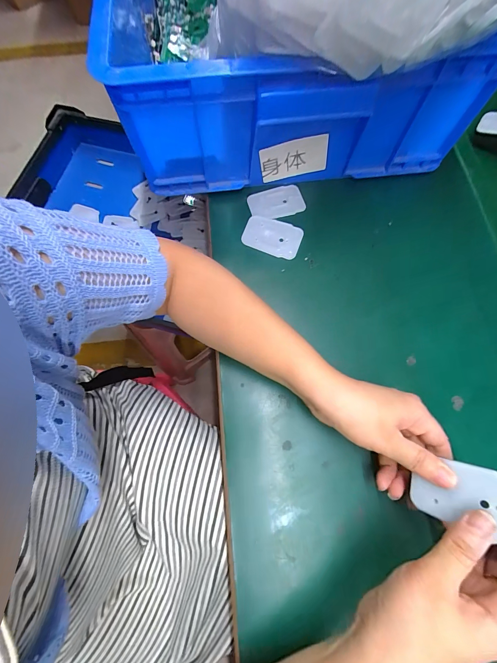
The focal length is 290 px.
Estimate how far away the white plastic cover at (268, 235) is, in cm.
35.8
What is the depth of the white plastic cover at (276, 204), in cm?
37.4
